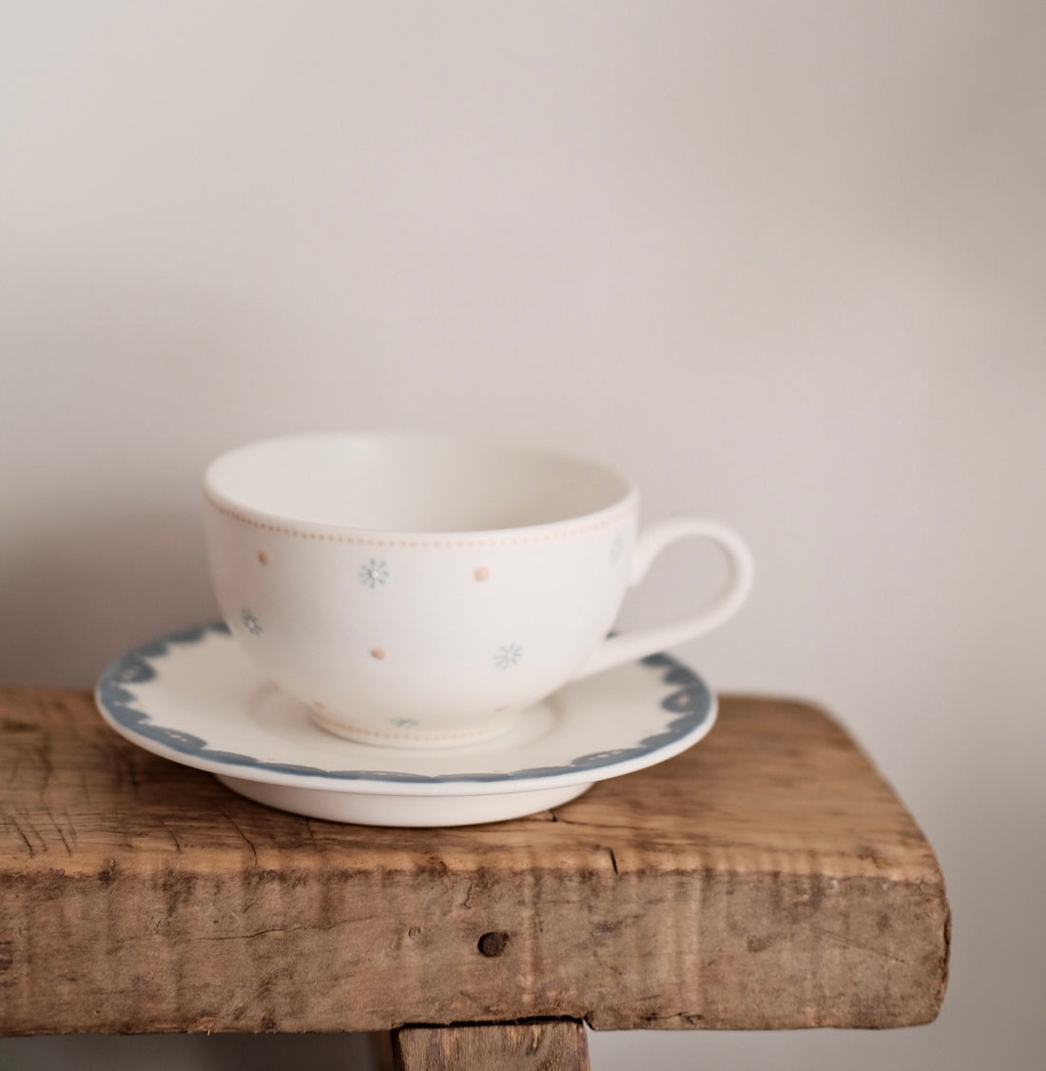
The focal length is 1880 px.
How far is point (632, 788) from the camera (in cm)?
49.9
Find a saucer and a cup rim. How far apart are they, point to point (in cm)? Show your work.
Saucer: at (396, 782), depth ≈ 44.2 cm
Cup rim: at (418, 534), depth ≈ 43.8 cm
Offset in the image plane ≈ 5.9 cm
Depth offset = 44.2 - 43.8 = 0.4 cm
Total distance = √(offset in the image plane² + depth offset²) = √(5.9² + 0.4²) = 5.9 cm
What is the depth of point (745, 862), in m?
0.453
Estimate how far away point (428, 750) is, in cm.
47.9
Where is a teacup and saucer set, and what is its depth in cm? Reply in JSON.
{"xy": [422, 632], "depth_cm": 44.7}
